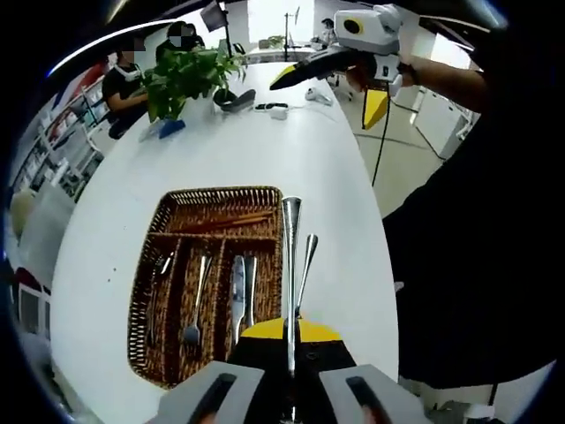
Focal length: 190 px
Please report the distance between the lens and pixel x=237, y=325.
24.4 cm
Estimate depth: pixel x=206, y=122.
54.8 cm
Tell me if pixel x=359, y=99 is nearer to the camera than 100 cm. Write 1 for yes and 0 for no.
0
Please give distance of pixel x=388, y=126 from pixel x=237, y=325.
247.2 cm
